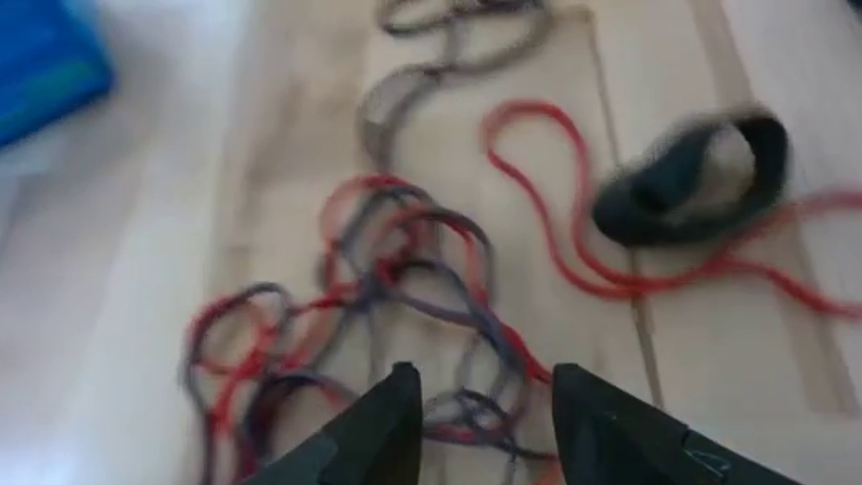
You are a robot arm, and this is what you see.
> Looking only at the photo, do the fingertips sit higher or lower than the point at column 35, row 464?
Higher.
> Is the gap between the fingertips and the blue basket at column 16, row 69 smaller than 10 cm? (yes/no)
No.
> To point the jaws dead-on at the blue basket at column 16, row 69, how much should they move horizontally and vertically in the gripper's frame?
Left 17.5 cm, up 6.9 cm.
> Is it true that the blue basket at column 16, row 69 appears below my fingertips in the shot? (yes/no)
No.
